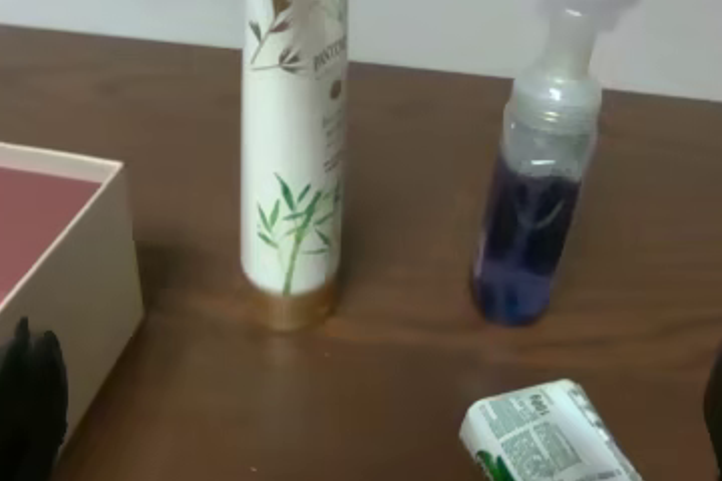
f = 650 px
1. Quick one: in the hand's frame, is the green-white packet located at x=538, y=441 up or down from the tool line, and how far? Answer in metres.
down: 0.13 metres
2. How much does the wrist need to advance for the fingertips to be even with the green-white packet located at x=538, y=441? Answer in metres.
0.11 metres
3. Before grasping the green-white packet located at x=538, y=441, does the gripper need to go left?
no
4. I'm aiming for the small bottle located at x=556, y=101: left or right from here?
right
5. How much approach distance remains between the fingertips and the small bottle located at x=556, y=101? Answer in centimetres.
21 centimetres
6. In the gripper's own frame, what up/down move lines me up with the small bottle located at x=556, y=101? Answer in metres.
down: 0.03 metres
